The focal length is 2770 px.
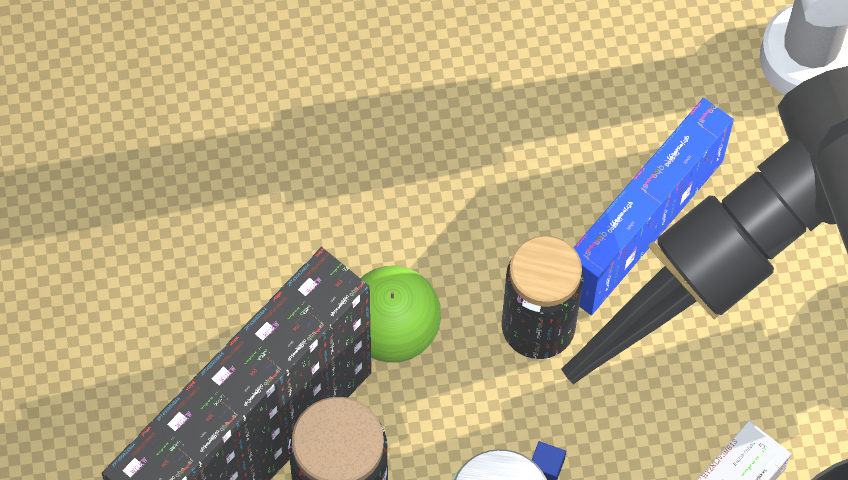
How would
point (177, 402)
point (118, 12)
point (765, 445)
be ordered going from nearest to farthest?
point (177, 402)
point (765, 445)
point (118, 12)

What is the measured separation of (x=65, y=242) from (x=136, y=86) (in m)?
0.166

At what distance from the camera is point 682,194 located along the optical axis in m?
2.451

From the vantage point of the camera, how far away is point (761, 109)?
2535mm

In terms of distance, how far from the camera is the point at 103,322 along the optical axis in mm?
2446

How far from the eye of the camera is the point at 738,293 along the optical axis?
2.275 meters

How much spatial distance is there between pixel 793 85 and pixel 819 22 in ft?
0.393

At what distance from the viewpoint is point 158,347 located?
7.995 ft

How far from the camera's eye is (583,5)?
2576 millimetres

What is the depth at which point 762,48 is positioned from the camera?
2533 millimetres

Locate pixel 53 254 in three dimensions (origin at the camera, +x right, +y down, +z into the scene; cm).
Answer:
(-33.1, 1.3, 247.1)

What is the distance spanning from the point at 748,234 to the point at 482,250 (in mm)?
303

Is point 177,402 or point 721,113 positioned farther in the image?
point 721,113

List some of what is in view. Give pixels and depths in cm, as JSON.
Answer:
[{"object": "jar", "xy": [542, 297], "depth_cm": 231.3}, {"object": "cube", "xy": [549, 460], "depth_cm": 237.2}]

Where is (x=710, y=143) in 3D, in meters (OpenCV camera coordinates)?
(0.250, -0.084, 2.422)

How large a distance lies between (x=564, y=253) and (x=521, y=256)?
36 mm

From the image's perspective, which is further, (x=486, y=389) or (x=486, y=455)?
(x=486, y=389)

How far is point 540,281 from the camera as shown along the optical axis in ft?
7.607
